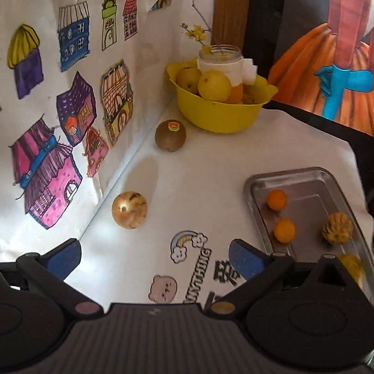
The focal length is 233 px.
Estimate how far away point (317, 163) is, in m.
0.40
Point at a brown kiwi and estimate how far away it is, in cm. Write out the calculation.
Location: (170, 135)
Edge pixels: (170, 119), (170, 152)
Size in pixels = 152 - 119 = 33 px
True size ≈ 5.8 cm
Distance from the camera = focal length · true size / size in pixels = 233 · 5.8 / 33 = 41.0 cm
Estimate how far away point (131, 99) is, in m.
0.32
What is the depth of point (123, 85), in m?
0.29
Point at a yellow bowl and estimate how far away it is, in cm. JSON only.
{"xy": [218, 108], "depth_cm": 36.5}
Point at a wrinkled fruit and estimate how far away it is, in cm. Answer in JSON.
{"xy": [337, 232], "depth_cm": 26.0}
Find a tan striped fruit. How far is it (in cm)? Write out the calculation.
Location: (129, 208)
Edge pixels: (129, 191), (129, 229)
Size in pixels = 229 - 191 = 38 px
True size ≈ 5.0 cm
Distance from the camera = focal length · true size / size in pixels = 233 · 5.0 / 38 = 30.7 cm
